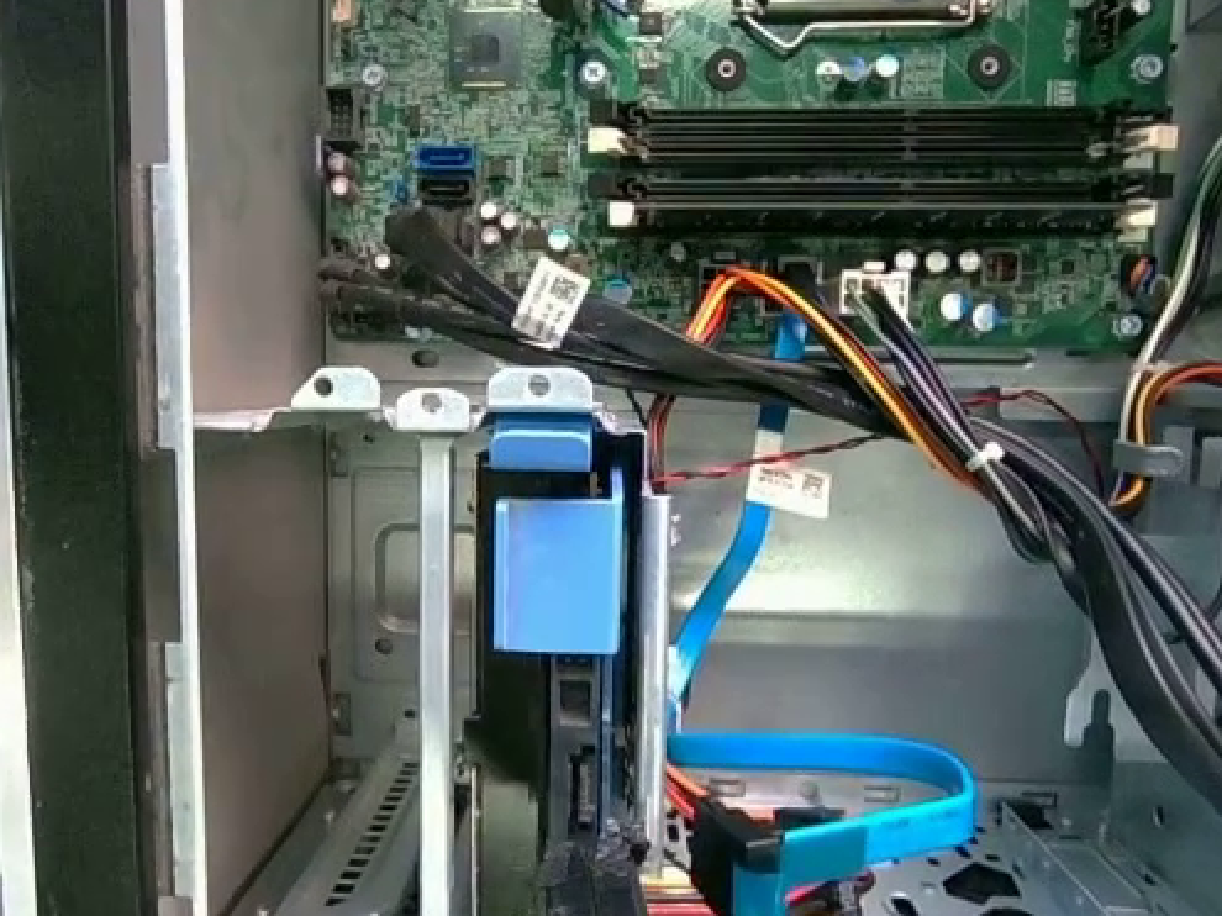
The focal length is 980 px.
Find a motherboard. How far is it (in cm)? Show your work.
Pixel: (899, 97)
Opposite edges: (324, 125), (1168, 125)
Apparent size = 1168 − 324 = 844 px
Actual size ≈ 23.6 cm
Depth = focal length × actual size / apparent size = 980 × 23.6 / 844 = 27.4 cm
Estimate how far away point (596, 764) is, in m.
0.175
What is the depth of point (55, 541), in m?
0.153
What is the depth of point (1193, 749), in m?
0.191
